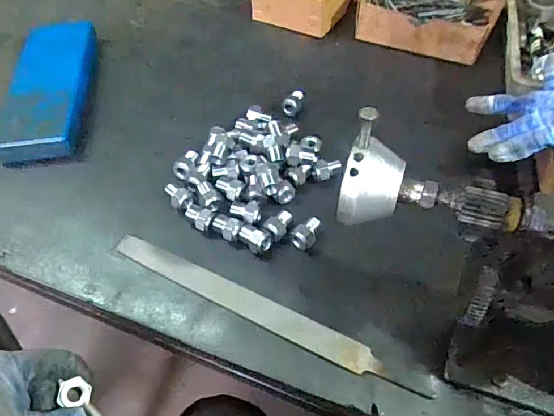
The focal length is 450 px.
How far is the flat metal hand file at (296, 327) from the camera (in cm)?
39.5
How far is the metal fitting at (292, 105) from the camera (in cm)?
54.0
